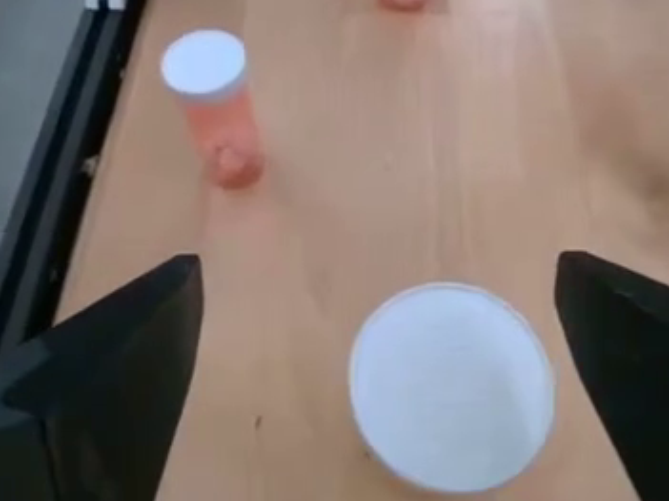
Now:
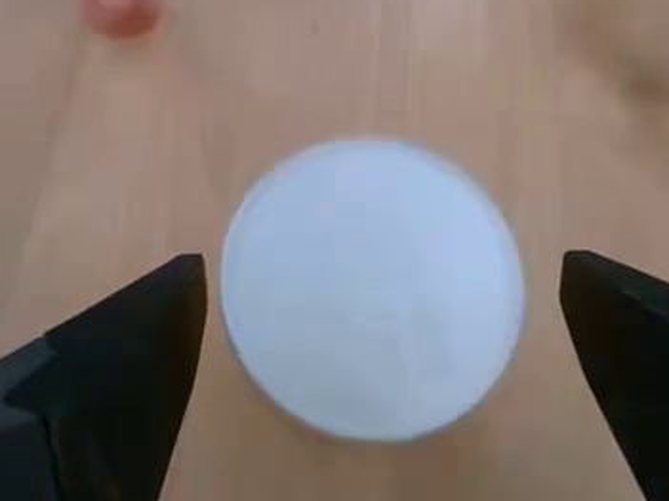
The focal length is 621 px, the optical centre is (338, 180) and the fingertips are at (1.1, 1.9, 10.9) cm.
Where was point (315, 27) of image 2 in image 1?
[383, 166]
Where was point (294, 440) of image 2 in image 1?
out of view
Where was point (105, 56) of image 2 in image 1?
[223, 205]
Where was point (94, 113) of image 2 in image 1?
[221, 252]
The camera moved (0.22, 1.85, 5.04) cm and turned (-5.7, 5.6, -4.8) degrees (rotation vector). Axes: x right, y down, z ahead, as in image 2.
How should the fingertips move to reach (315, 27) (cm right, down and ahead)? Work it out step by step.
Match in image 1: (383, 166)
Lens distortion: small
Corrected for the turn = (383, 166) rotated by (5.7, -5.6, 4.8) degrees = (326, 105)
Shift in y = 105 − 27 = 78 px
Pixels from centre = 105 − 180 = -75 px
Depth = (focal length × move down − pixels from centre × move ahead) / shift = (621 × 1.85 − (-75) × 5.04) / 78 = (1148.85 − (-378)) / 78 = 1526.85 / 78 = 19.6 cm
Right of the camera = (x − centre x) × depth / focal length = (315 − 338) × 19.6 / 621 = -0.7 cm
Down from the camera = (y − centre y) × depth / focal length = (27 − 180) × 19.6 / 621 = -4.8 cm
From the fingertips = (right, down, depth) − fingertips = (-0.7, -4.8, 19.6) − (1.1, 1.9, 10.9) = (-1.8, -6.7, 8.7) cm
If I closed now, would that point be between the fingertips? no
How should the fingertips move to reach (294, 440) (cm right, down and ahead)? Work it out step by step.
Match in image 1: out of view, so can't triangulate
Estimated depth ≈ 14.2 cm
Right of the camera = (x − centre x) × depth / focal length = (294 − 338) × 14.2 / 621 = -1.0 cm
Down from the camera = (y − centre y) × depth / focal length = (440 − 180) × 14.2 / 621 = 5.9 cm
From the fingertips = (right, down, depth) − fingertips = (-1.0, 5.9, 14.2) − (1.1, 1.9, 10.9) = (-2.1, 4.0, 3.3) cm
If I closed now, would that point be between the fingertips? no
